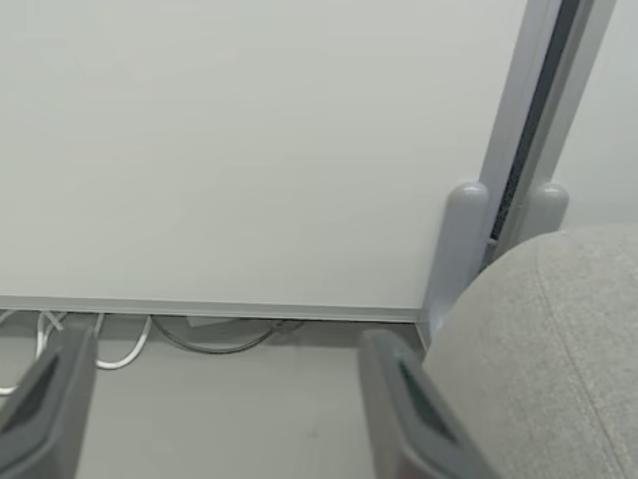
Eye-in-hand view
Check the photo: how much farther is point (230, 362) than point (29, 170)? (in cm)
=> 14.6 cm.
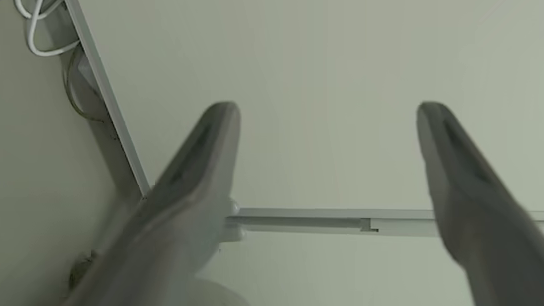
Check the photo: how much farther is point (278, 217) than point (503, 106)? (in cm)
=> 26.2 cm.
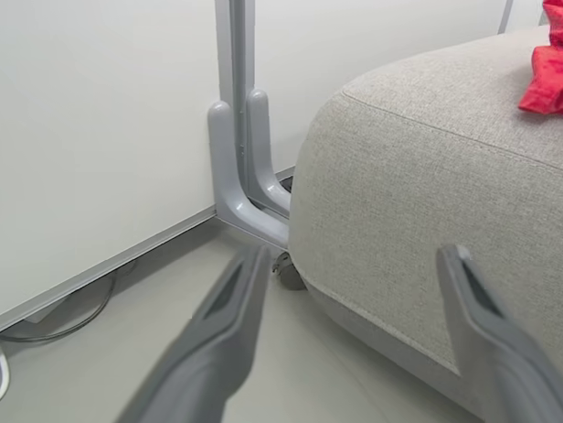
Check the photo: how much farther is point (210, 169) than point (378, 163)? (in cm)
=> 30.3 cm.
